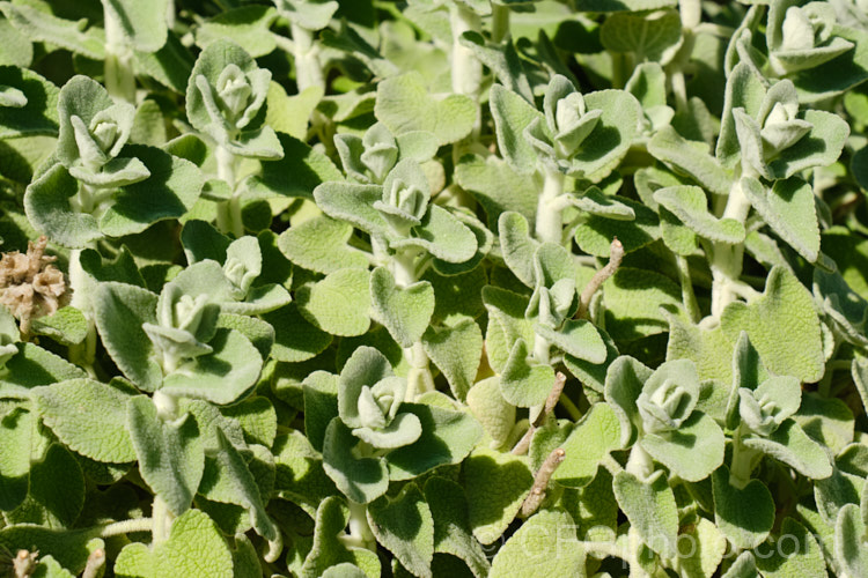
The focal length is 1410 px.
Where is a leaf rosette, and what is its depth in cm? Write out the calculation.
Location: (232, 101)
Opposite edges: (207, 46), (257, 157)
Span in the image = sqrt((257 - 207)^2 + (157 - 46)^2) = 122 px
Actual span ≈ 4.4 cm
Depth = focal length * actual span / span in the image = 1410 * 4.4 / 122 = 50.9 cm
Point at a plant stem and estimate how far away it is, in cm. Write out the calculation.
Location: (728, 253)
Opposite edges: (718, 318), (738, 176)
Span in the image = sqrt((738 - 718)^2 + (318 - 176)^2) = 143 px
Actual span ≈ 5.4 cm
Depth = focal length * actual span / span in the image = 1410 * 5.4 / 143 = 53.2 cm
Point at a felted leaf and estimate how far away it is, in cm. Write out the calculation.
Location: (167, 453)
Opposite edges: (139, 397), (189, 506)
Span in the image = sqrt((189 - 139)^2 + (506 - 397)^2) = 120 px
Actual span ≈ 3.7 cm
Depth = focal length * actual span / span in the image = 1410 * 3.7 / 120 = 43.5 cm
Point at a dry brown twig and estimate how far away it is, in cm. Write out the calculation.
Location: (600, 278)
Opposite edges: (576, 318), (620, 243)
Span in the image = sqrt((620 - 576)^2 + (318 - 243)^2) = 87 px
Actual span ≈ 3.0 cm
Depth = focal length * actual span / span in the image = 1410 * 3.0 / 87 = 48.6 cm
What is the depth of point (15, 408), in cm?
46.0
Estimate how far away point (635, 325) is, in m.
0.520
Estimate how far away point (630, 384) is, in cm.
46.4
